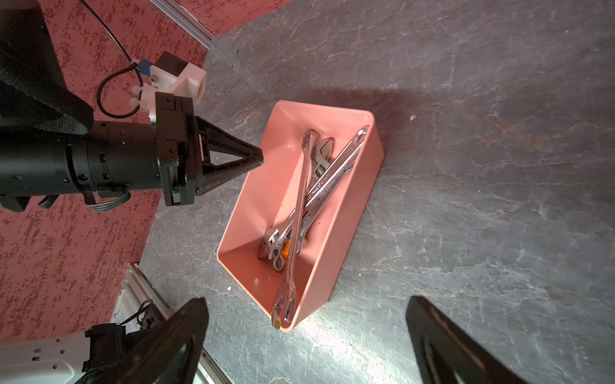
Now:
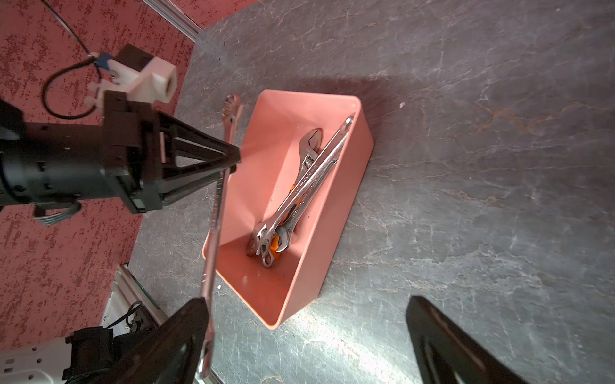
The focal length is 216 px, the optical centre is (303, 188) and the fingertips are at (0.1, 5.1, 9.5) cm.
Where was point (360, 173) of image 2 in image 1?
[370, 183]
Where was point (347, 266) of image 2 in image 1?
[356, 272]
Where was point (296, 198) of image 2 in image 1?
[309, 205]
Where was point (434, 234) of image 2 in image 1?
[443, 244]
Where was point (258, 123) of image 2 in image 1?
[272, 130]
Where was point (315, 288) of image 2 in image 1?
[326, 293]
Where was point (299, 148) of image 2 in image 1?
[311, 156]
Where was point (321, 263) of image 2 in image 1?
[332, 269]
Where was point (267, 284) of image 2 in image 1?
[277, 288]
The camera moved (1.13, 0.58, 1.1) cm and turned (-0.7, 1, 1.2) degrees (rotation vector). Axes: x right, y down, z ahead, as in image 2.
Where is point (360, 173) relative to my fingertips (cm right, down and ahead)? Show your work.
In image 1: (370, 183)
Lens distortion: small
With the camera's turn undone = (370, 183) rotated by (0.7, -1, -1.2) degrees = (366, 179)
Shift in x = 366 - 360 = 6 px, too small to triangulate
Estimated depth: about 26.9 cm
Right of the camera = (x - centre x) * depth / focal length = (360 - 303) * 26.9 / 216 = 7.1 cm
Down from the camera = (y - centre y) * depth / focal length = (173 - 188) * 26.9 / 216 = -1.9 cm
From the fingertips = (right, down, depth) - fingertips = (7.1, -1.9, 26.9) - (0.1, 5.1, 9.5) = (7.0, -7.0, 17.4) cm
If I closed now, would that point be between the fingertips? no
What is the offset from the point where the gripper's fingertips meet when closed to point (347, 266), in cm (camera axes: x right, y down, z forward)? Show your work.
In image 1: (356, 272)
Lens distortion: small
With the camera's turn undone = (356, 272) rotated by (0.7, -1, -1.2) degrees = (353, 268)
Shift in x = 353 - 347 = 6 px, too small to triangulate
Estimated depth: about 27.1 cm
Right of the camera: about 5.5 cm
Down from the camera: about 9.1 cm
From the fingertips = (right, down, depth) - fingertips = (5.5, 9.1, 27.1) - (0.1, 5.1, 9.5) = (5.4, 4.0, 17.6) cm
If I closed now, would that point be between the fingertips? no
